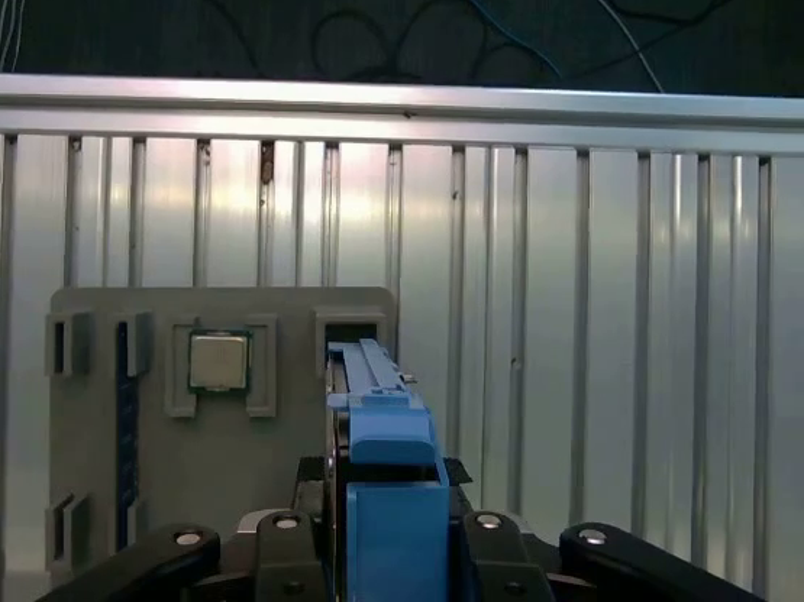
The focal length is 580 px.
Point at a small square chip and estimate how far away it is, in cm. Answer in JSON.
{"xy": [219, 361], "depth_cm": 33.4}
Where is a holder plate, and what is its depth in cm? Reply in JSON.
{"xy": [83, 488], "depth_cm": 34.4}
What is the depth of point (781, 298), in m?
0.364
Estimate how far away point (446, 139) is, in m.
0.361
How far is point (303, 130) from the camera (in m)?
0.359
